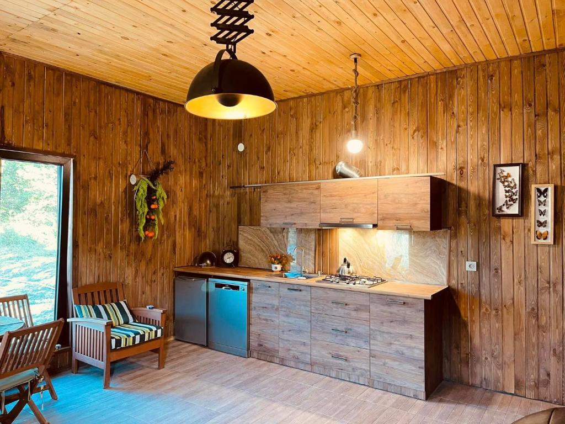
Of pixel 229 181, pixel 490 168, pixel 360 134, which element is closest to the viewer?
pixel 490 168

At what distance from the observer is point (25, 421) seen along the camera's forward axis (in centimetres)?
303

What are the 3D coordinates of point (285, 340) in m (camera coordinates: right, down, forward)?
(0.03, 1.34, 4.22)

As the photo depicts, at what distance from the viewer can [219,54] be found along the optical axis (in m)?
1.93

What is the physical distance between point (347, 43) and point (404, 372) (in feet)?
9.30

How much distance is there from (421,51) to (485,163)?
3.85ft

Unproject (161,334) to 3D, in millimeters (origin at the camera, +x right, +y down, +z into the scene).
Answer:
(-1225, 1236, 4098)

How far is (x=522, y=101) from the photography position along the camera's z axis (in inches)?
141

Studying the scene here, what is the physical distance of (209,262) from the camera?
5.21 m

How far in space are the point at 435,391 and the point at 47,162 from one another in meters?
4.18

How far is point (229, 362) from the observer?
14.1 ft

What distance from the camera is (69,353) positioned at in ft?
13.3

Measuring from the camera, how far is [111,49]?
353cm

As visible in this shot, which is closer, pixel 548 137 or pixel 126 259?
pixel 548 137

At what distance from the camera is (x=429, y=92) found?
403 cm

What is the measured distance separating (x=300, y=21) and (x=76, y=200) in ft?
9.18

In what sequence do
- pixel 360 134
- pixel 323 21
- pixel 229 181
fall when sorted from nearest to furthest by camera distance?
pixel 323 21, pixel 360 134, pixel 229 181

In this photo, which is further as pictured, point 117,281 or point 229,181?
point 229,181

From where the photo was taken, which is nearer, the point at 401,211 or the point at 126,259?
the point at 401,211

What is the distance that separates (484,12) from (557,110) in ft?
3.95

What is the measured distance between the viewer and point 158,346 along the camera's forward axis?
407 cm

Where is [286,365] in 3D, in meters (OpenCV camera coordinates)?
(0.04, 1.61, 4.23)

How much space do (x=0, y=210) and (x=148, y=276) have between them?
1715mm
